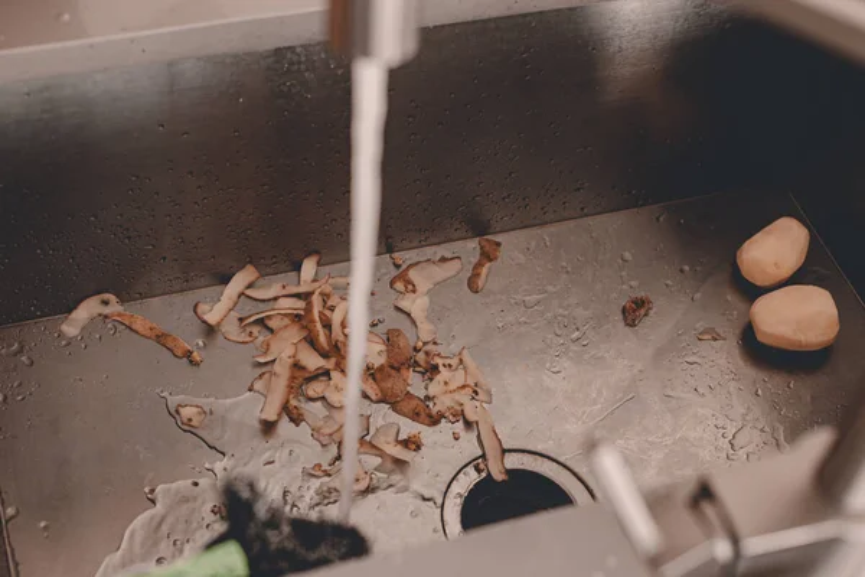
Q: To pick up the peeled potato at (x=796, y=319), how wide is it across in inches? Reply in plain English.
A: My estimate is 2.1 inches.
Q: Report the longest visible dimension of the sink drain at (x=509, y=494). (Unit: inches) Reply in plain English.
A: It's 4.3 inches long.
Q: How far does the potato peel at (x=157, y=336) lie from the point of view of this shot in inches? Reply in plain English.
A: Approximately 46.9 inches.
Q: Okay, and how long is the potato peel at (x=157, y=336) in inches? Reply in plain English.
A: 3.4 inches or so.
